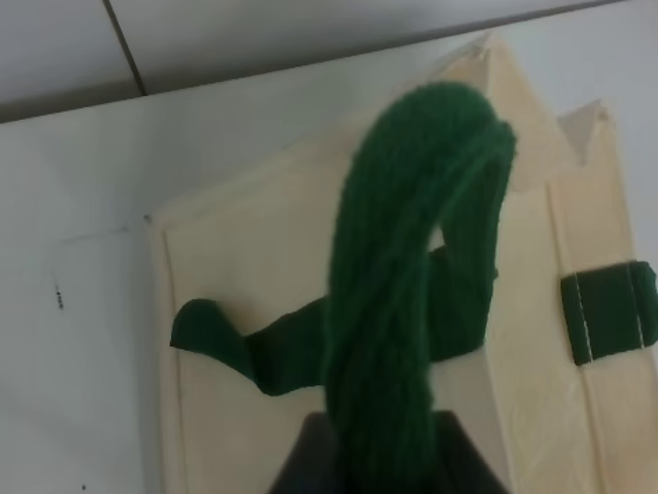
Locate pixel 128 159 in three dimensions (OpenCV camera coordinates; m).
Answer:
(-0.112, -0.049, 0.481)

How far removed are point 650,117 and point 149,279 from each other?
11.86 inches

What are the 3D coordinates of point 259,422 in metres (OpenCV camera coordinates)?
(-0.037, 0.093, 0.447)

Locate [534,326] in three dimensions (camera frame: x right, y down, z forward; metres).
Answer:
(0.110, 0.042, 0.446)

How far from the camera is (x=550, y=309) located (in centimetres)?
45.0

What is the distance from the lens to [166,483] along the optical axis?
44.0cm

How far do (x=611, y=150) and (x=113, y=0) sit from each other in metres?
0.284

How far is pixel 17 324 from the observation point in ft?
1.498

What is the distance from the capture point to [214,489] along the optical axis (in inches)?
17.31

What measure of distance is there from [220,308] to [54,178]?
0.120m

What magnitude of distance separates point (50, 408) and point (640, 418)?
310mm

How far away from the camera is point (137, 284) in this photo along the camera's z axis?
1.520ft

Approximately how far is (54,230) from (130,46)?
111 mm

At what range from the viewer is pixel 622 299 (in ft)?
1.487

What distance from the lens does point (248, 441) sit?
445 millimetres

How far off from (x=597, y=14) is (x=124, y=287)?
0.319 meters

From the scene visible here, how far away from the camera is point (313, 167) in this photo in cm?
47.8

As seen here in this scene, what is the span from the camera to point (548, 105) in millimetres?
490
